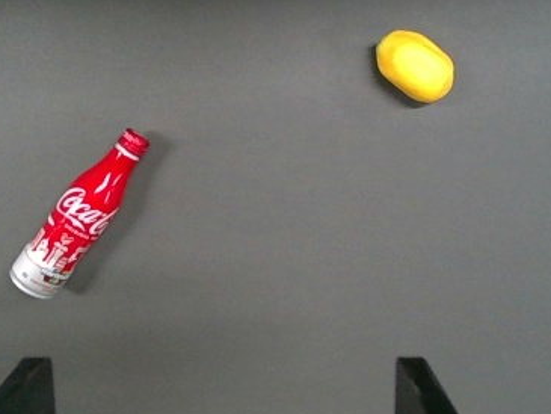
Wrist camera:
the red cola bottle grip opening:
52mm
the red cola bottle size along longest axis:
197mm
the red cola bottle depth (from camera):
561mm
